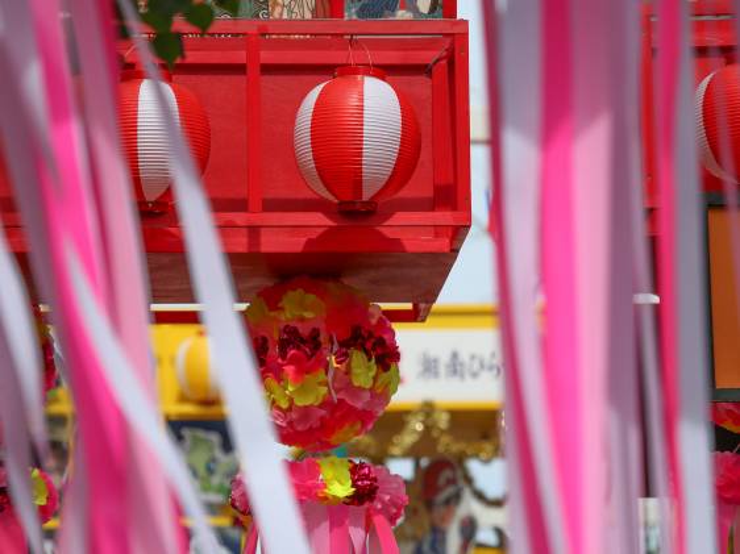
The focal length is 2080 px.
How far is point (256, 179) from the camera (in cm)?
417.2
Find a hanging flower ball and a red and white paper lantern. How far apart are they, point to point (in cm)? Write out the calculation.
Hanging flower ball: at (323, 361), depth ~ 406.3 cm
Red and white paper lantern: at (356, 138), depth ~ 400.1 cm
Difference across the image ~ 43.5 cm
Depth difference = 406.3 - 400.1 = 6.2 cm
Distance = sqrt(difference across the image**2 + depth difference**2) = sqrt(43.5**2 + 6.2**2) = 43.9 cm
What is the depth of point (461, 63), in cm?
421.0
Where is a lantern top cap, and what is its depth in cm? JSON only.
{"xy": [361, 71], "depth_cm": 406.8}
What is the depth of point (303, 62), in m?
4.331
